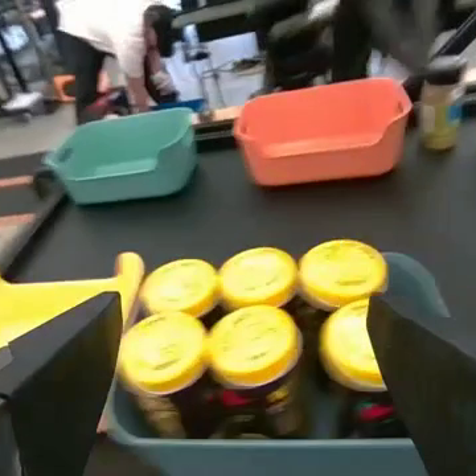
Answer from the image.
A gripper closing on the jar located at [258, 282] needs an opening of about 5 cm.
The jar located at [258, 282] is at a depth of 27 cm.
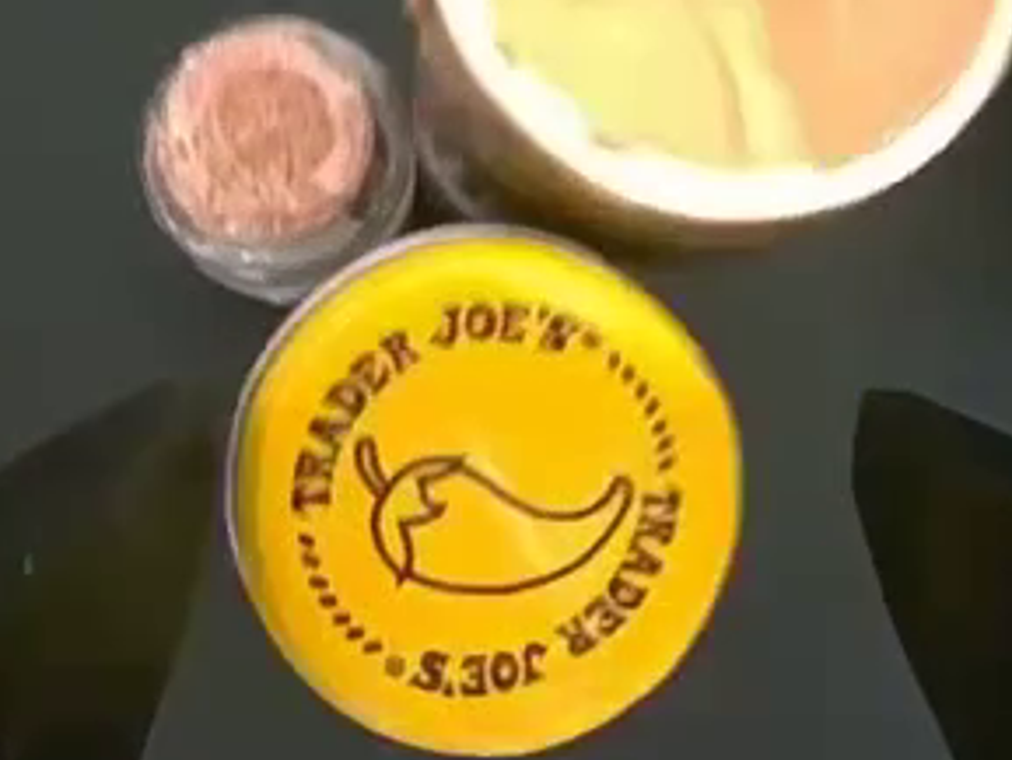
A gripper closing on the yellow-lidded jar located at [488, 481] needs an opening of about 5 cm.
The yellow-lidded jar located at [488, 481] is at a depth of 10 cm.
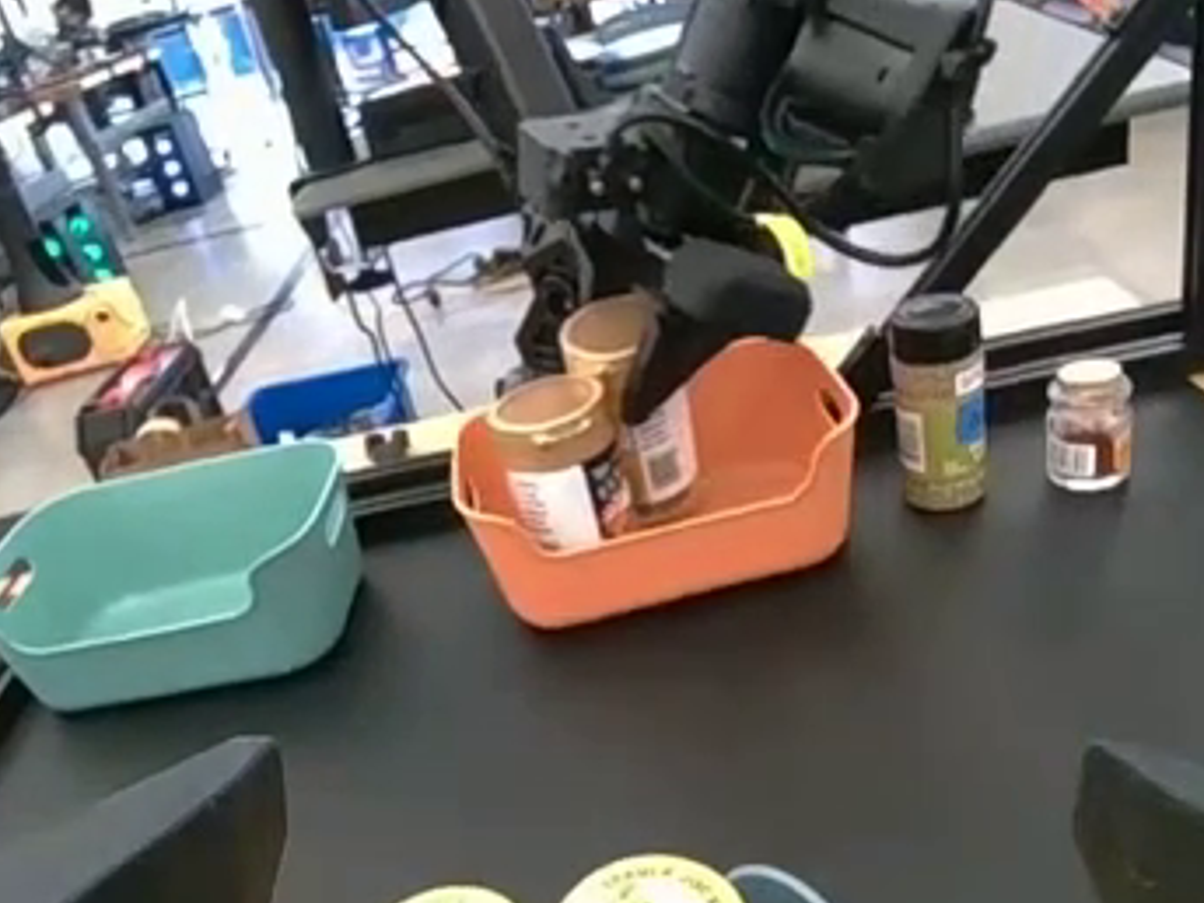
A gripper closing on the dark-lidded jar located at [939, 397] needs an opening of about 4 cm.
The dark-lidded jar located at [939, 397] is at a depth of 57 cm.
